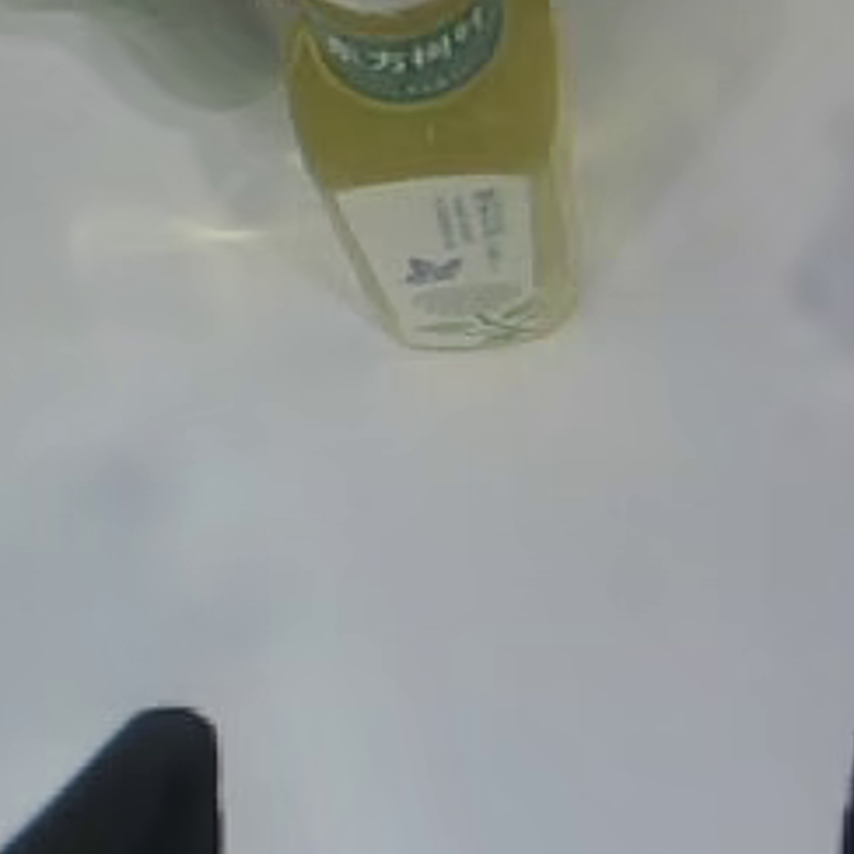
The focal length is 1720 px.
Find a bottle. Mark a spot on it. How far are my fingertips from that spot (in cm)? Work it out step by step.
Where the fingertips would meet: at (527, 823), depth: about 12.0 cm
Bottle: at (428, 61), depth: about 34.4 cm
Ahead = object depth - fingertip depth = 34.4 - 12.0 = 22.4 cm
Right of the fingertips: about -1.6 cm
Down from the fingertips: about -9.3 cm
Straight-line distance = sqrt(ahead^2 + right^2 + down^2) = sqrt(22.4^2 + (-1.6)^2 + (-9.3)^2) = 24.3 cm
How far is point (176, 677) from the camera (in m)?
0.477
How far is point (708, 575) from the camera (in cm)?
47.2
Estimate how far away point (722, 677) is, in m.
0.464
